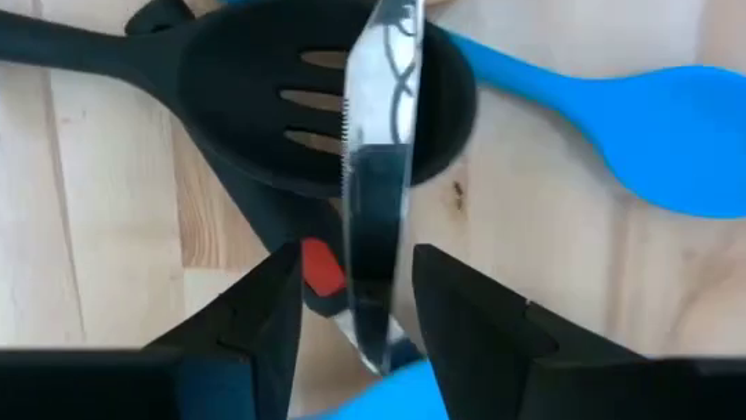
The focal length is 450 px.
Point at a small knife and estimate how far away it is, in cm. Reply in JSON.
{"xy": [379, 170], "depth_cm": 10.0}
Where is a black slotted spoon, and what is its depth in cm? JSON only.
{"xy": [288, 98], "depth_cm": 13.5}
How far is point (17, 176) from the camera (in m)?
0.170
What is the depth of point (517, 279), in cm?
16.2
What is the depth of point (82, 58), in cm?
13.5
